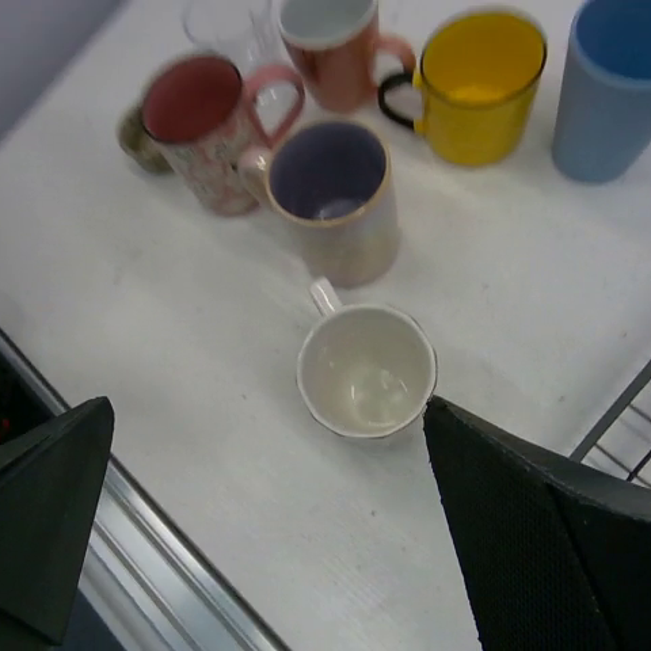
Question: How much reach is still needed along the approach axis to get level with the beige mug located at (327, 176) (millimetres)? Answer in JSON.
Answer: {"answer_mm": 281}

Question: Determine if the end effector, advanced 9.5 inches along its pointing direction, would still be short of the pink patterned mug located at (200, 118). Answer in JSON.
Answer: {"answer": true}

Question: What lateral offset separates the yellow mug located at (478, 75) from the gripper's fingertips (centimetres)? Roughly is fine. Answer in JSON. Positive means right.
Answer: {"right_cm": 17}

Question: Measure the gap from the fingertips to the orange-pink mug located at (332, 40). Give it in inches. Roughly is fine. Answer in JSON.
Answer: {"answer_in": 14}

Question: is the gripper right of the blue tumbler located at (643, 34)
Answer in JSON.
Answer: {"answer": false}

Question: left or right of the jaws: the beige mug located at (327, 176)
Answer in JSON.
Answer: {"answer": "right"}

